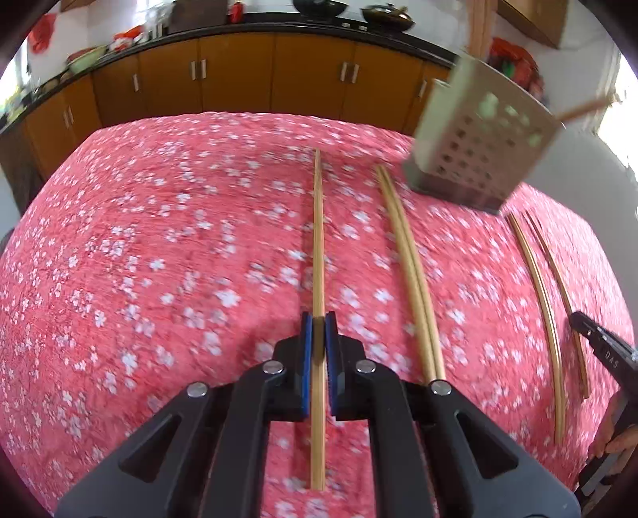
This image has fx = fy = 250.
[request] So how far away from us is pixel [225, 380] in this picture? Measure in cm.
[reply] 10.5 centimeters
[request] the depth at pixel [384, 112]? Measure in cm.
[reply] 114.9 centimeters
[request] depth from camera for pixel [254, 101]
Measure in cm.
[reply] 105.9 centimeters
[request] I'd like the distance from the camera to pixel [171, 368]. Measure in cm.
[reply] 10.2 centimeters
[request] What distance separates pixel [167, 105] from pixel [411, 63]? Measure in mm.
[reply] 1331 millimeters
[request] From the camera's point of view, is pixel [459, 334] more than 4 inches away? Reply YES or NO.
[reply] YES
